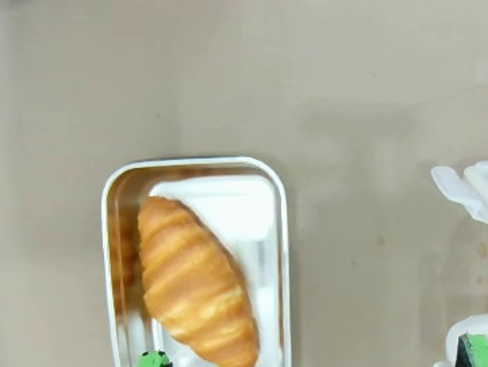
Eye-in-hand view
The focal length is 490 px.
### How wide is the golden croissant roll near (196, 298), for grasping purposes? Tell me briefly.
To fit around the golden croissant roll near (196, 298), the fingers should spread 2.7in.

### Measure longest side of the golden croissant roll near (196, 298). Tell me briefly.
The real-world length of the golden croissant roll near (196, 298) comes to approximately 5.1in.

